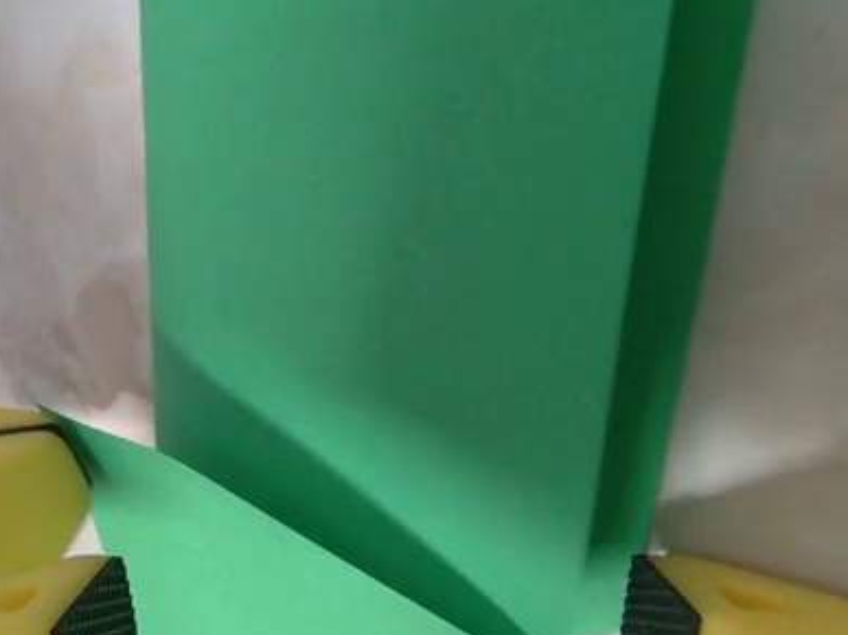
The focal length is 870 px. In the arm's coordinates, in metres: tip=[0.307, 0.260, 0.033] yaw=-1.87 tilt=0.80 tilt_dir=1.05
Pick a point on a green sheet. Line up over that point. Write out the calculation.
Green sheet: at (415, 5)
Spot straight below the gripper: (482, 531)
Offset right in the image ≈ -0.009 m
Offset up in the image ≈ 0.061 m
Image right, in the arm's axes = (cos(yaw), sin(yaw)) = (cos(-1.87), sin(-1.87)) = (-0.295, -0.956)
Image up, in the arm's axes = (-sin(yaw), cos(yaw)) = (0.956, -0.295)
Move = offset right · image right + offset up · image up = -0.009 · (-0.295, -0.956) + 0.061 · (0.956, -0.295) = (0.061, -0.009) m
Goal = tip + move = (0.307, 0.260) + (0.061, -0.009) = (0.368, 0.251) m
Distance to move = √(0.061² + (-0.009)²) = 0.062 m
Lined up to begin with (within 0.02 m)? 0.062 ≥ 0.02, so no
